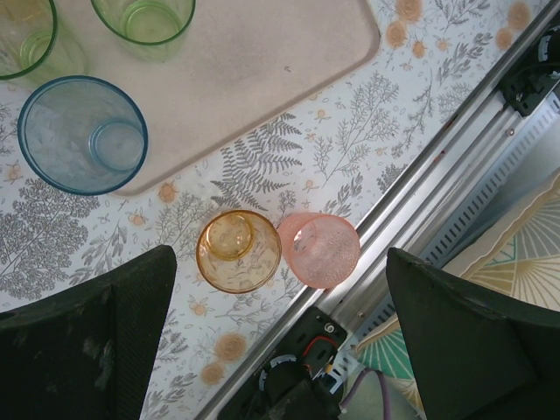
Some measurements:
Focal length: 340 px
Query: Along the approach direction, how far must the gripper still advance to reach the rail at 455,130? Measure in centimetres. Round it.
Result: approx. 32cm
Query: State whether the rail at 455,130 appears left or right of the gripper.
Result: right
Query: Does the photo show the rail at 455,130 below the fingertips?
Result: no
